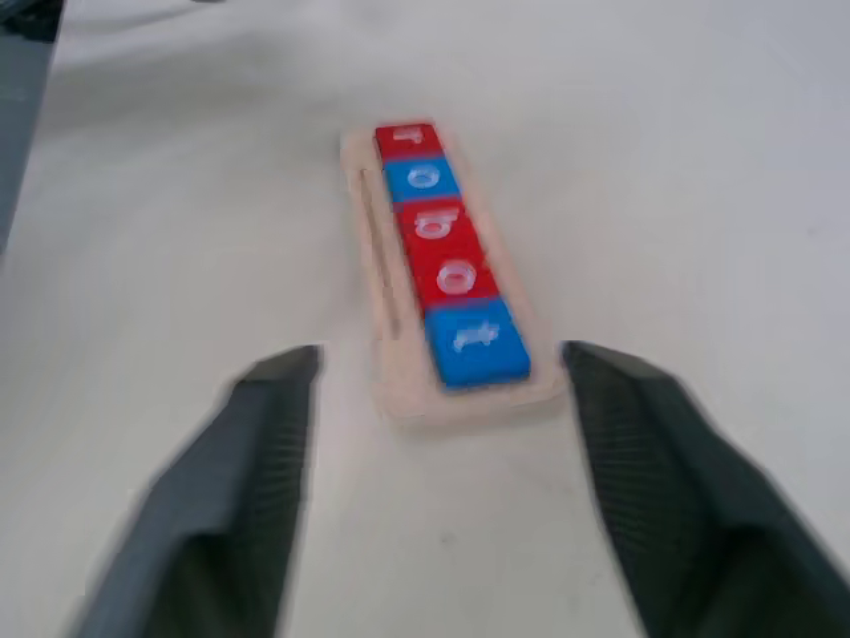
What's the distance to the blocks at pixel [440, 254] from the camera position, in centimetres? around 20.4 cm
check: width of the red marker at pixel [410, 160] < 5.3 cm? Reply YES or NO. I can't tell, because I don't see any red marker.
